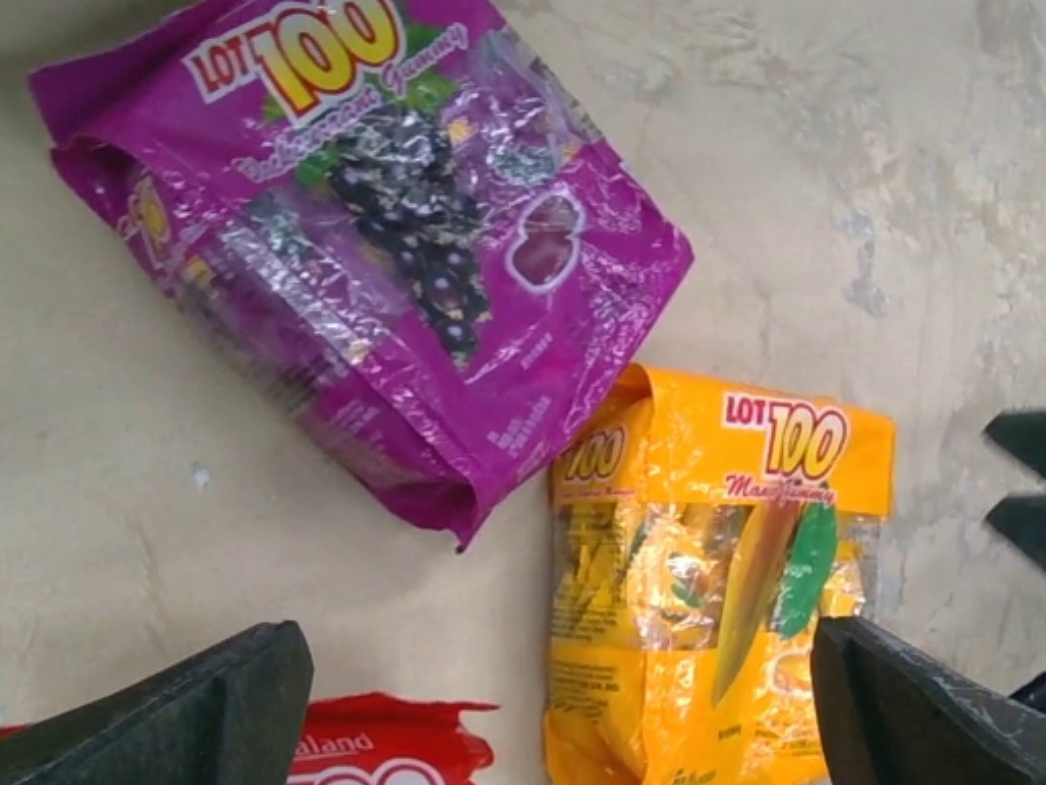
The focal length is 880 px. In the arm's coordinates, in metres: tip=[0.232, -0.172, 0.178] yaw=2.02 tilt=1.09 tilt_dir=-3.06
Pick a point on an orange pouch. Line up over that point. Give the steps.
Orange pouch: pixel (723, 491)
Where the gripper would land: (294, 625)
Offset right in the image ~ 0.127 m
Offset up in the image ~ 0.047 m
Image right, in the arm's axes = (cos(yaw), sin(yaw)) = (cos(2.02), sin(2.02)) = (-0.434, 0.901)
Image up, in the arm's axes = (-sin(yaw), cos(yaw)) = (-0.901, -0.434)
Move = offset right * image right + offset up * image up = 0.127 * (-0.434, 0.901) + 0.047 * (-0.901, -0.434) = (-0.097, 0.094) m
New position = tip + move = (0.232, -0.172) + (-0.097, 0.094) = (0.135, -0.078) m
Distance to move = sqrt((-0.097)**2 + 0.094**2) = 0.135 m
Lined up already (within 0.02 m)? 0.135 >= 0.02, so no
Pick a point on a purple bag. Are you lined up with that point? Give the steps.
Purple bag: pixel (357, 182)
Where the gripper would land: (294, 625)
Offset right in the image ~ -0.002 m
Offset up in the image ~ 0.131 m
Image right, in the arm's axes = (cos(yaw), sin(yaw)) = (cos(2.02), sin(2.02)) = (-0.434, 0.901)
Image up, in the arm's axes = (-sin(yaw), cos(yaw)) = (-0.901, -0.434)
Move = offset right * image right + offset up * image up = -0.002 * (-0.434, 0.901) + 0.131 * (-0.901, -0.434) = (-0.117, -0.059) m
New position = tip + move = (0.232, -0.172) + (-0.117, -0.059) = (0.115, -0.231) m
Distance to move = sqrt((-0.117)**2 + (-0.059)**2) = 0.131 m
Lined up (within 0.02 m)? 0.131 >= 0.02, so no
